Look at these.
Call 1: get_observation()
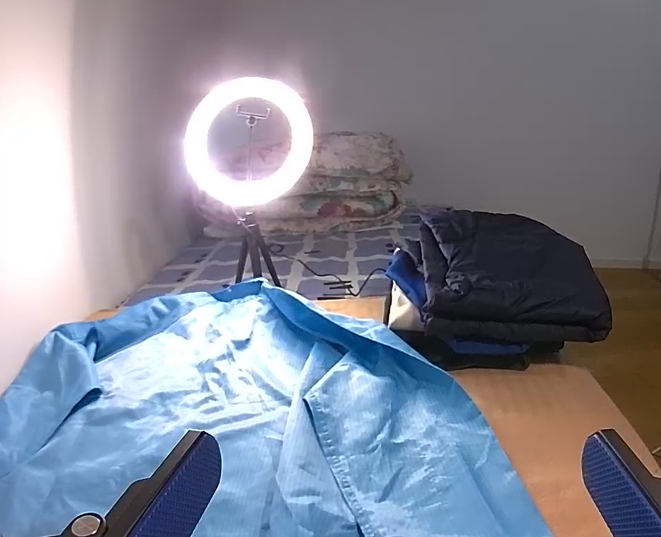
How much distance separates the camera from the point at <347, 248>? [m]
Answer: 1.48 metres
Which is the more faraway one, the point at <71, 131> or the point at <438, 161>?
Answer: the point at <438, 161>
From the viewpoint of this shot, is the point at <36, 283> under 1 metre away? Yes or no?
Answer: yes
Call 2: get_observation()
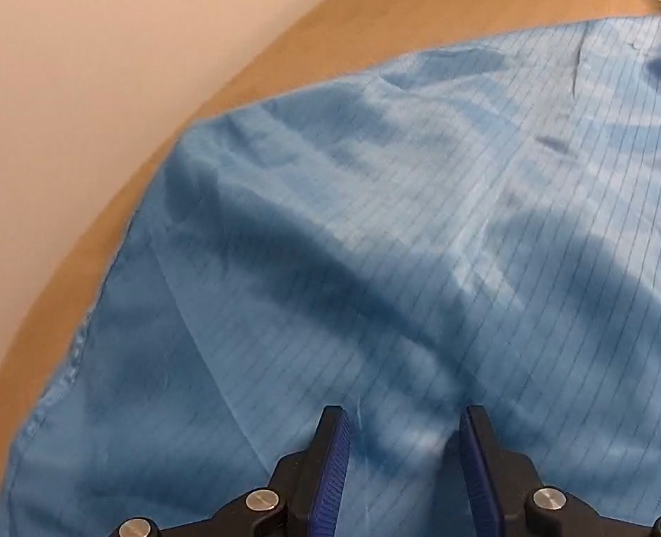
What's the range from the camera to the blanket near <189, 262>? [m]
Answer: 0.18 metres
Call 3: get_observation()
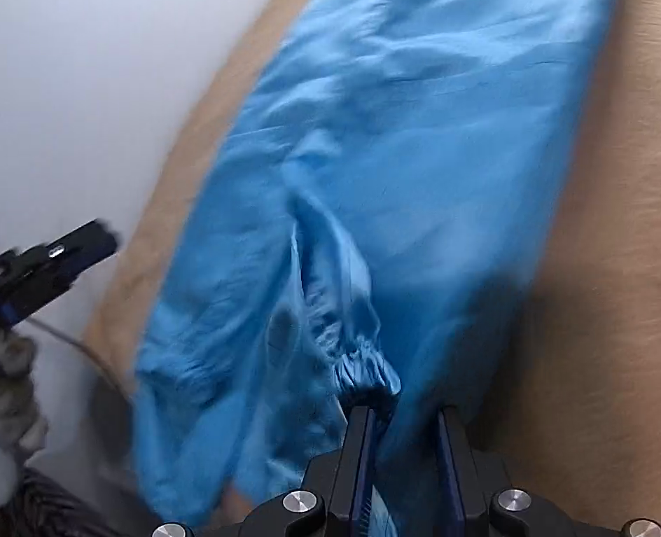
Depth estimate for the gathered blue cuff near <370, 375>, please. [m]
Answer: 0.12 metres
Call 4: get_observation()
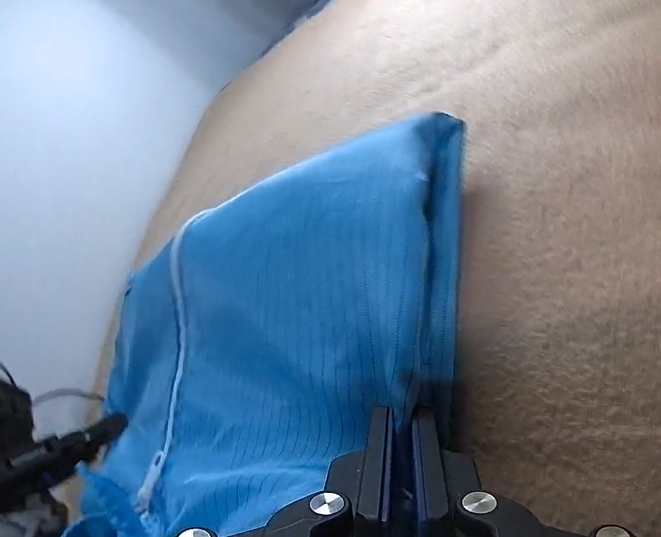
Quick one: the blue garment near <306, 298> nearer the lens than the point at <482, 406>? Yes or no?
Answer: no
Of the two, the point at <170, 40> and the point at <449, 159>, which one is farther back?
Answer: the point at <170, 40>
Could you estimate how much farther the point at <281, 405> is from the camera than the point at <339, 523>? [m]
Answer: 0.09 metres
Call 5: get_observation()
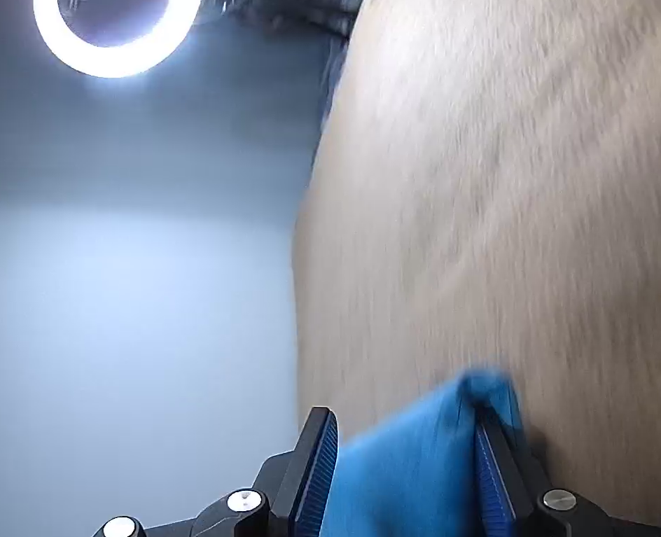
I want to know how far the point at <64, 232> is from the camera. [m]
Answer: 0.72 metres
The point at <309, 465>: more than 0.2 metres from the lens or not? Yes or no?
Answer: no
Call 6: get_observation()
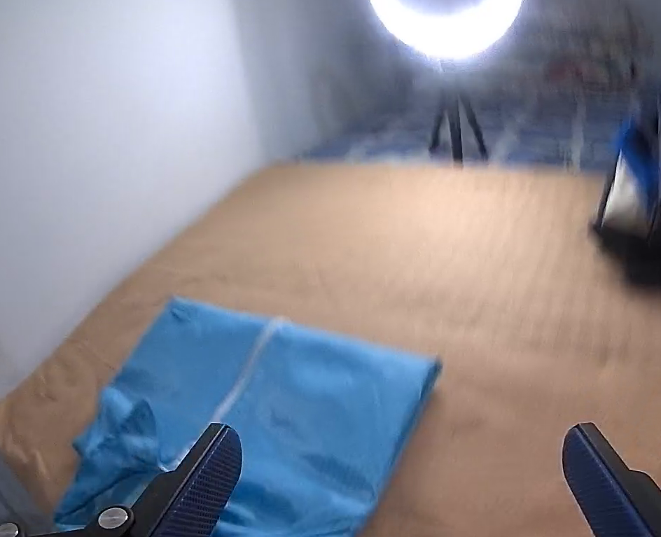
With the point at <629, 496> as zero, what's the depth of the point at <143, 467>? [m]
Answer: 0.24 metres
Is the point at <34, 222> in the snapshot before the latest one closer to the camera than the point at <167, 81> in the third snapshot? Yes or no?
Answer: no
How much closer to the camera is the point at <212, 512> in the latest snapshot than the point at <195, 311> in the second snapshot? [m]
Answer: 0.07 metres
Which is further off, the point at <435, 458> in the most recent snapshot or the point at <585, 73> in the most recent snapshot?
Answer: the point at <585, 73> in the most recent snapshot
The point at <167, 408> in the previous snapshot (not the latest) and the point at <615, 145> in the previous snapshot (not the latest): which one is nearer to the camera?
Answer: the point at <615, 145> in the previous snapshot (not the latest)
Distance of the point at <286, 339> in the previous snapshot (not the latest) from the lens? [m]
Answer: 0.70 metres
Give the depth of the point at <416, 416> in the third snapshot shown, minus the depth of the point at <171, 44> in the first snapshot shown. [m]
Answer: -1.32 metres
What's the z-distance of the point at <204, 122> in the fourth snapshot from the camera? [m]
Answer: 0.69 metres
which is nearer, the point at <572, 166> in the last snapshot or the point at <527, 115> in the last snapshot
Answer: the point at <572, 166> in the last snapshot
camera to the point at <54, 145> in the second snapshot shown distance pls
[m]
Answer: 0.23 metres
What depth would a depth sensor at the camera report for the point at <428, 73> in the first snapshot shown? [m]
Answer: 1.82 metres
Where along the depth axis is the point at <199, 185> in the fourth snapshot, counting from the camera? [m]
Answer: 0.48 metres
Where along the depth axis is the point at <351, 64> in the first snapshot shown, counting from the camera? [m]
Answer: 1.81 metres
